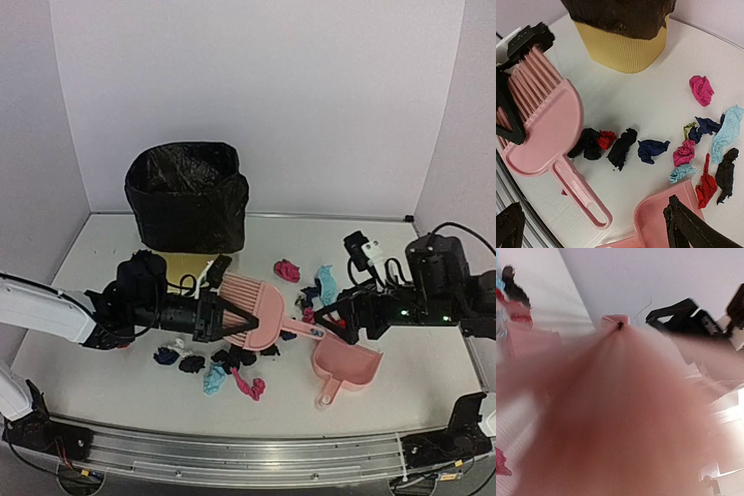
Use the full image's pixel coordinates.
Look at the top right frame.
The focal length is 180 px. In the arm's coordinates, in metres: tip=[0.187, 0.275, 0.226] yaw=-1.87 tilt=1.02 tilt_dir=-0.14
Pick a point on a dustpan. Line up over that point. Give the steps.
Dustpan: at (650, 225)
Where the gripper would land: (614, 215)
Gap right in the image ≈ 0.039 m
Gap up in the image ≈ -0.020 m
Image right, in the arm's axes = (cos(yaw), sin(yaw)) = (cos(-1.87), sin(-1.87)) = (-0.295, -0.956)
Image up, in the arm's axes = (-sin(yaw), cos(yaw)) = (0.956, -0.295)
Move = gap right × image right + gap up × image up = 0.039 × (-0.295, -0.956) + (-0.020) × (0.956, -0.295) = (-0.031, -0.031) m
Target = tip + move = (0.187, 0.275) + (-0.031, -0.031) = (0.156, 0.244) m
Length of the move = √((-0.031)² + (-0.031)²) = 0.044 m
Lined up before moving (within 0.02 m)? 0.044 ≥ 0.02, so no
